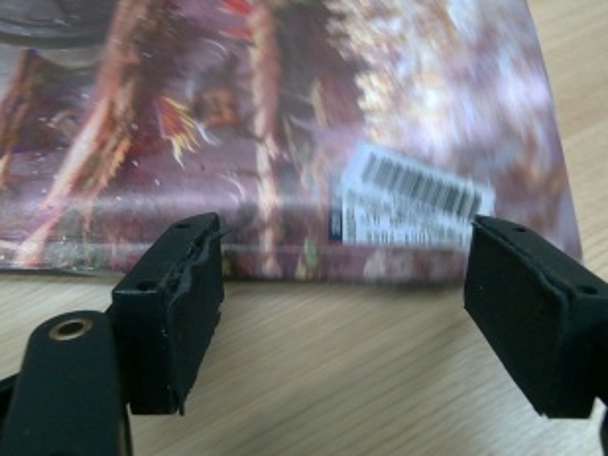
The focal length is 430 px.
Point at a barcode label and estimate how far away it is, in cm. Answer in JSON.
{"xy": [414, 203], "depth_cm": 11.4}
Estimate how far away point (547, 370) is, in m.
0.07
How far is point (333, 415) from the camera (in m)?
0.10
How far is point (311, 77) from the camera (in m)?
0.13
